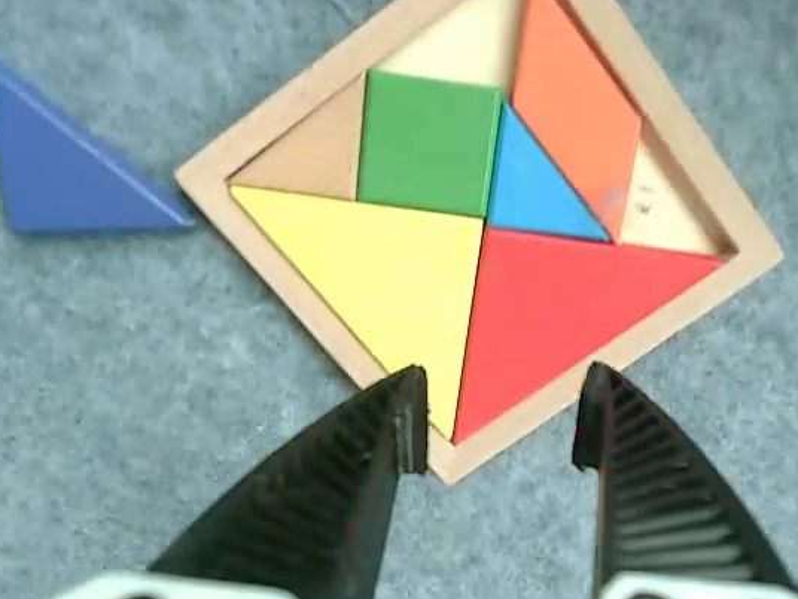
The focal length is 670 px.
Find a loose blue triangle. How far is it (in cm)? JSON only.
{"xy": [61, 163], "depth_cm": 17.5}
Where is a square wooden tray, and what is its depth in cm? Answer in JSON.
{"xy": [203, 179], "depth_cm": 17.7}
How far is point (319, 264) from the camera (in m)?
0.184
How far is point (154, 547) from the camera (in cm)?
21.3
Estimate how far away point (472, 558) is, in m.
0.218
